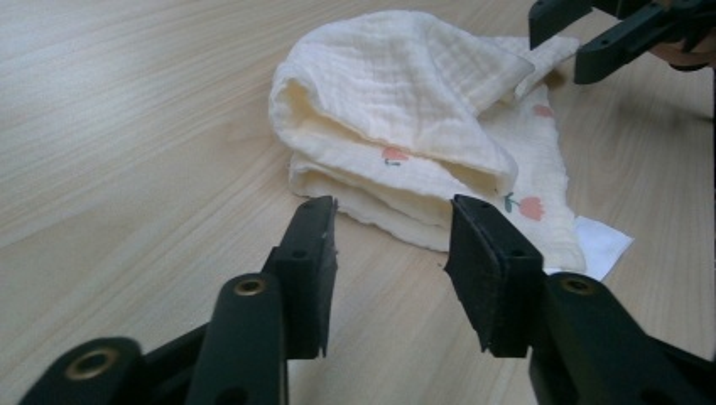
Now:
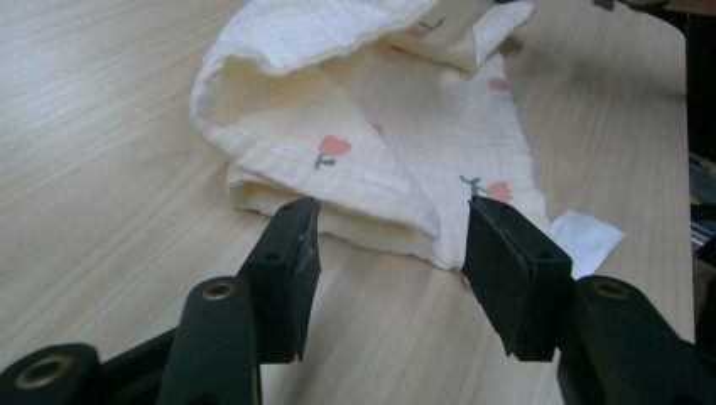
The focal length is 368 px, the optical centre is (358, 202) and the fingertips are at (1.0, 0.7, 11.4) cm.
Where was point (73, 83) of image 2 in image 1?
[172, 74]
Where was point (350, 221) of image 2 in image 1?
[394, 216]
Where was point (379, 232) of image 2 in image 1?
[419, 228]
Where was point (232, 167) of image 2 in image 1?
[297, 157]
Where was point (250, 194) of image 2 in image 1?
[308, 183]
